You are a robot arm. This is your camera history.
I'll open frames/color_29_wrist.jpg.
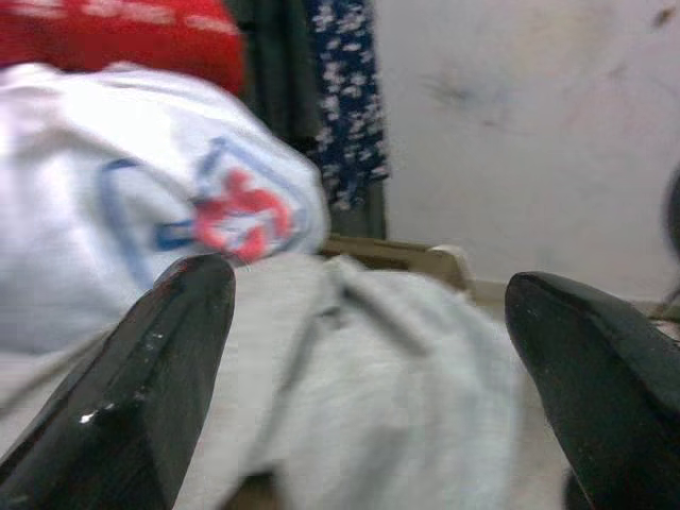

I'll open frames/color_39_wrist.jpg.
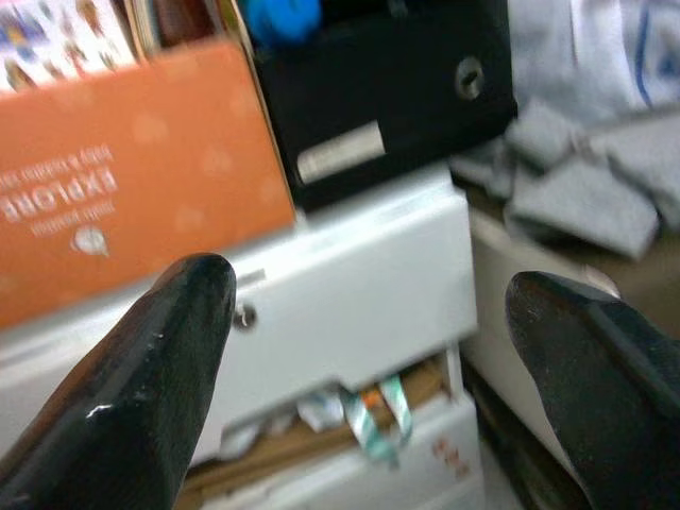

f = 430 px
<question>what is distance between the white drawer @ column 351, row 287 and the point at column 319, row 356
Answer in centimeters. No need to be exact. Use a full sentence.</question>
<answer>The segment joining the white drawer @ column 351, row 287 and the point at column 319, row 356 has a length of 7 cm.</answer>
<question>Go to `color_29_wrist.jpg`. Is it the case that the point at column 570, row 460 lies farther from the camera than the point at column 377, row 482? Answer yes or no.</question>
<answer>no</answer>
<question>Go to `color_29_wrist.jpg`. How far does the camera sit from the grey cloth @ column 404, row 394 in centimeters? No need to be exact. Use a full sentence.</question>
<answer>The image puts the grey cloth @ column 404, row 394 at a depth of 22 cm.</answer>
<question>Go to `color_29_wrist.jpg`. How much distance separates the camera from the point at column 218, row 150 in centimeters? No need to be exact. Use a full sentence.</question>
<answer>Along the camera's viewing axis, the point at column 218, row 150 is 31 cm out.</answer>
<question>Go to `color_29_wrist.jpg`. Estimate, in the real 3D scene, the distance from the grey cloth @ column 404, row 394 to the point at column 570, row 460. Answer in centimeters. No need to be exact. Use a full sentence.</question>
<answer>A straight line from the grey cloth @ column 404, row 394 to the point at column 570, row 460 would be 14 cm long.</answer>
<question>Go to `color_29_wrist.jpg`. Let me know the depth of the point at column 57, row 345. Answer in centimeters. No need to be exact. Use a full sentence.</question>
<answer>Along the camera's viewing axis, the point at column 57, row 345 is 23 cm out.</answer>
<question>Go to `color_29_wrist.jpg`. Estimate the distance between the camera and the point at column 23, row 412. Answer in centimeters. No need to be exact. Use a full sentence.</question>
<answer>The depth of the point at column 23, row 412 is 17 cm.</answer>
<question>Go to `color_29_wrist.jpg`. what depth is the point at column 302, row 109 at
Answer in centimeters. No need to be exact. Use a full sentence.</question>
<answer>The distance from the camera to the point at column 302, row 109 is 86 cm.</answer>
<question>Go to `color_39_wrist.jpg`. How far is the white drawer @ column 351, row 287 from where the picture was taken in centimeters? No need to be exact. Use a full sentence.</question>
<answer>The camera sees the white drawer @ column 351, row 287 at a depth of 34 cm.</answer>
